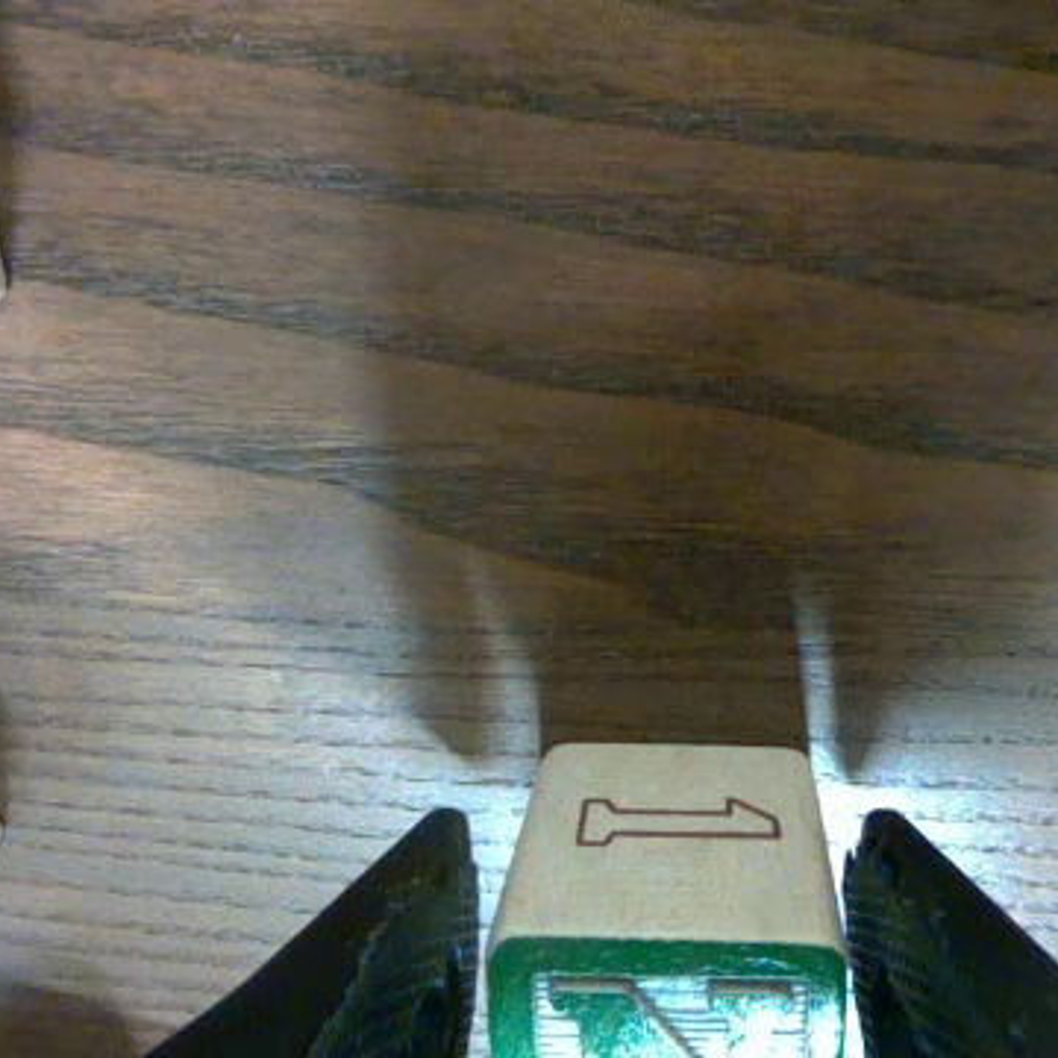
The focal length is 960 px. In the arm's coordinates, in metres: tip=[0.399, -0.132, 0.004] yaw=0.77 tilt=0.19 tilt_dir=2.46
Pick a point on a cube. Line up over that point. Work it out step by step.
Cube: at (668, 953)
Where the gripper would land: (643, 868)
Offset right in the picture: about 0.002 m
Offset up in the picture: about 0.006 m (measured in the arm's xy plane; from this camera angle, the point appears below the landing spot)
Picture right, in the arm's axes = (cos(yaw), sin(yaw)) = (cos(0.77), sin(0.77)) = (0.718, 0.696)
Picture up, in the arm's axes = (-sin(yaw), cos(yaw)) = (-0.696, 0.718)
Move = offset right * picture right + offset up * picture up = 0.002 * (0.718, 0.696) + 0.006 * (-0.696, 0.718) = (-0.003, 0.006) m
Target = tip + move = (0.399, -0.132) + (-0.003, 0.006) = (0.396, -0.126) m
Length of the move = sqrt((-0.003)^2 + 0.006^2) = 0.007 m
Lined up to begin with (within 0.02 m)? 0.007 < 0.02, so yes
